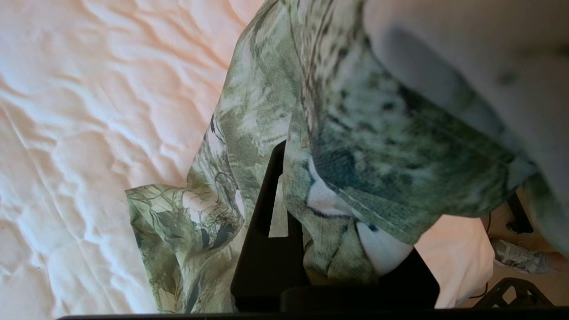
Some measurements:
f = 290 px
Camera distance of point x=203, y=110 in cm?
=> about 42.3 centimeters
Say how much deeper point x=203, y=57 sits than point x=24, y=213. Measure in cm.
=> about 9.5 centimeters
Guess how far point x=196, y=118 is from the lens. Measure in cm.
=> about 41.9 centimeters
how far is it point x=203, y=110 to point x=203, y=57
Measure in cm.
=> about 8.5 centimeters
